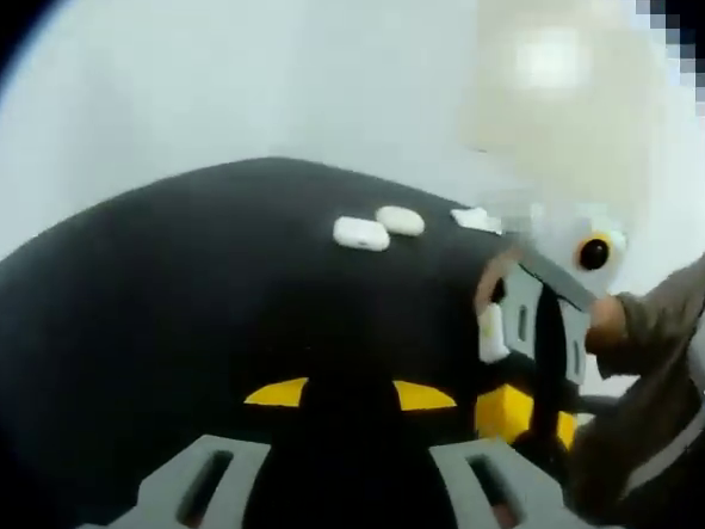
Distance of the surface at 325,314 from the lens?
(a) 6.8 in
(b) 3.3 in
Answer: a
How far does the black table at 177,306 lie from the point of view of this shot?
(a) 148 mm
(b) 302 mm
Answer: a
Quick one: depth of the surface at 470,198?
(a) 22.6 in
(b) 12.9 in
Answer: a
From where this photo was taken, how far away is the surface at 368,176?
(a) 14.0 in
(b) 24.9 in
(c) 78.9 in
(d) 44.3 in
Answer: b
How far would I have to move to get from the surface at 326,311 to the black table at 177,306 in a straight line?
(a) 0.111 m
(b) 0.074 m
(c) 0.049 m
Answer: a
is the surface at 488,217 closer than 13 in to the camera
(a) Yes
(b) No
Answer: b
